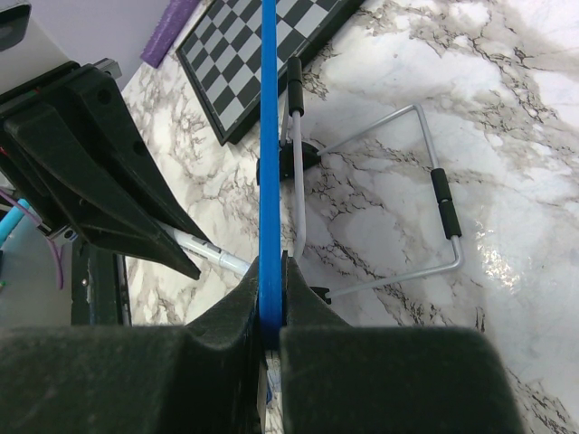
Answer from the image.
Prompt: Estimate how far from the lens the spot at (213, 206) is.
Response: 44.5 centimeters

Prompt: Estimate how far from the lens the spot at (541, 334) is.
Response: 20.4 centimeters

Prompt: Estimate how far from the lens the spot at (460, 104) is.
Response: 28.2 centimeters

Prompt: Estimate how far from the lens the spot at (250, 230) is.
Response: 38.8 centimeters

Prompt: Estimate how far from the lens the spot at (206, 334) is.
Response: 7.4 centimeters

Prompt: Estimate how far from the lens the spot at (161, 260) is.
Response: 22.4 centimeters

